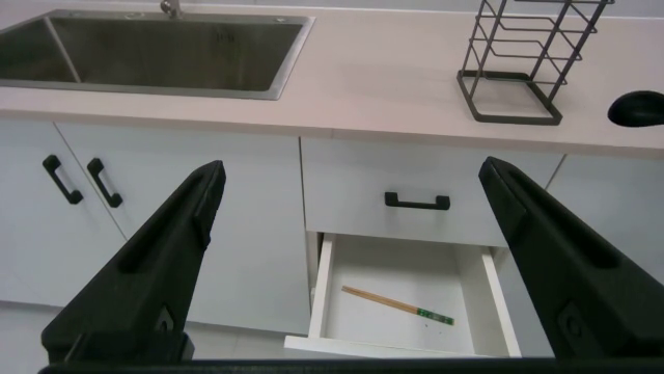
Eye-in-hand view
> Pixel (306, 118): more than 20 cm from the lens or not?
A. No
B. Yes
B
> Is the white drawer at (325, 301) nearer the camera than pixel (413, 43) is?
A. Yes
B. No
A
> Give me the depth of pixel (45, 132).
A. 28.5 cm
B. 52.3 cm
B
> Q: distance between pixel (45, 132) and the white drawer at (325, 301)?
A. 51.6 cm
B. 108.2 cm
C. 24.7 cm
A
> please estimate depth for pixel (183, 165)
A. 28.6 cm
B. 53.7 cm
B
